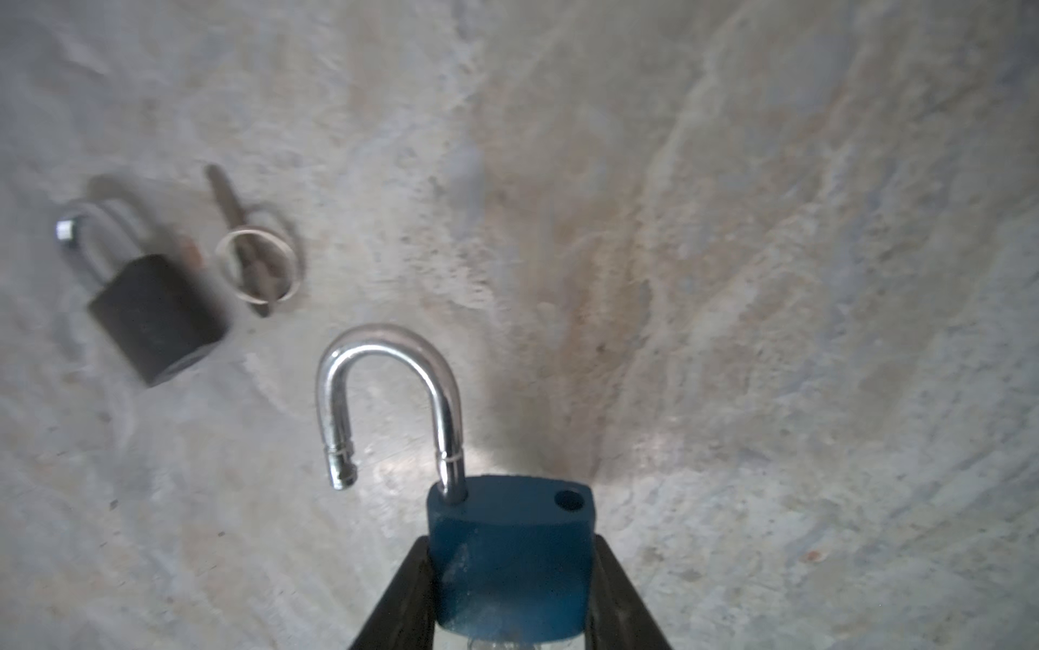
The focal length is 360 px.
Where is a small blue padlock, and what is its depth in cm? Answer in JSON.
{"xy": [510, 526], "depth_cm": 7.5}
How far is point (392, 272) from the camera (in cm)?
10.1
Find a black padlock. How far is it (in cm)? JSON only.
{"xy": [157, 319], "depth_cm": 10.8}
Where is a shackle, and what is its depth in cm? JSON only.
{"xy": [395, 342], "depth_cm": 7.5}
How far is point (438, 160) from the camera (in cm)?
9.0
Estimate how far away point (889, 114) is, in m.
0.071
